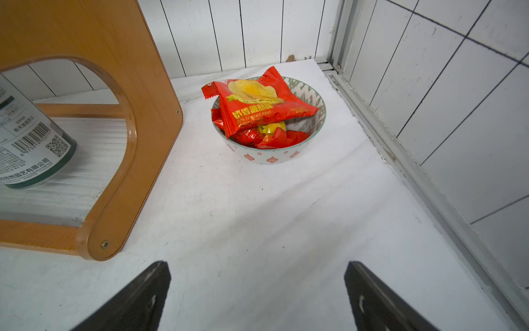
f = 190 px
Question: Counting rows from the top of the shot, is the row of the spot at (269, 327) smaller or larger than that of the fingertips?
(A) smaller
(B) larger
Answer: B

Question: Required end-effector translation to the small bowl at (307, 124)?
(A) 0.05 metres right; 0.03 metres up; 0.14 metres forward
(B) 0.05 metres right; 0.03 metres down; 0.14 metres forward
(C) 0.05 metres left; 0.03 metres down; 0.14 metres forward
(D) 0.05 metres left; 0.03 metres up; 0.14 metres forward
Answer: A

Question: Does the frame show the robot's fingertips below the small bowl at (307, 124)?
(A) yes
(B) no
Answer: A

